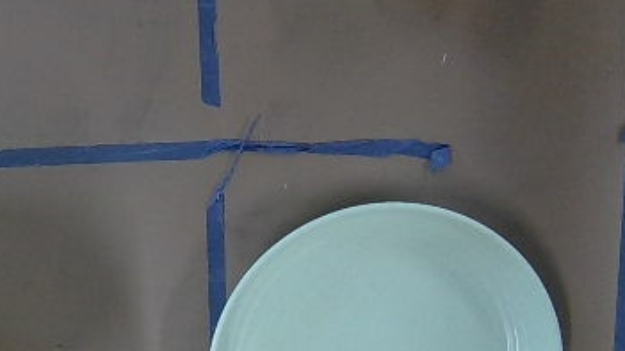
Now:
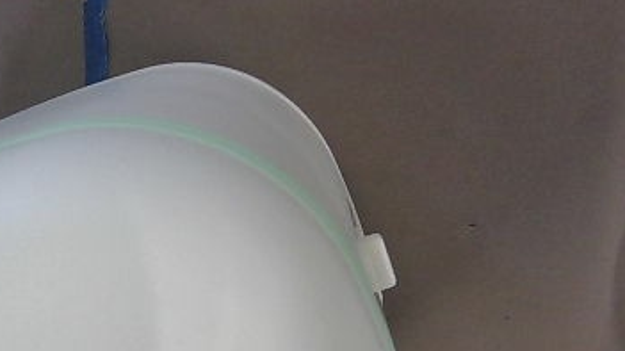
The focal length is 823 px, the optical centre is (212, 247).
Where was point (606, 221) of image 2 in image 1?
[145, 335]
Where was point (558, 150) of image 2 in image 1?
[103, 290]
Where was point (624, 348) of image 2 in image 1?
out of view
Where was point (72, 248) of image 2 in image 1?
out of view
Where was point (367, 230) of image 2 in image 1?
out of view
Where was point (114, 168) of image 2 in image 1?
out of view
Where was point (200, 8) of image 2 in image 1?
out of view
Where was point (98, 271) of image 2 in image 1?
out of view
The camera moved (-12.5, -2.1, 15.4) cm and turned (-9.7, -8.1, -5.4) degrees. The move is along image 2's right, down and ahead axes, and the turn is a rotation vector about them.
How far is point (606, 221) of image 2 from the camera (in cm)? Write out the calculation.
In image 1: (145, 335)
Lens distortion: small
With the camera's turn undone = (145, 335) rotated by (9.7, 8.1, 5.4) degrees = (260, 194)
Disparity in x = 260 - 606 = -346 px
Pixels from centre = 260 - 212 = 48 px
Depth = (focal length * move right - pixels from centre * move ahead) / disparity = (823 * (-12.5) - 48 * 15.4) / (-346) = (-10287.5 - 739.2) / (-346) = -11026.7 / (-346) = 31.9 cm
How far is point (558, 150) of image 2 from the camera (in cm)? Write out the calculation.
In image 1: (103, 290)
Lens distortion: small
With the camera's turn undone = (103, 290) rotated by (9.7, 8.1, 5.4) degrees = (223, 145)
Disparity in x = 223 - 558 = -335 px
Pixels from centre = 223 - 212 = 11 px
Depth = (focal length * move right - pixels from centre * move ahead) / disparity = (823 * (-12.5) - 11 * 15.4) / (-335) = (-10287.5 - 169.4) / (-335) = -10456.9 / (-335) = 31.2 cm
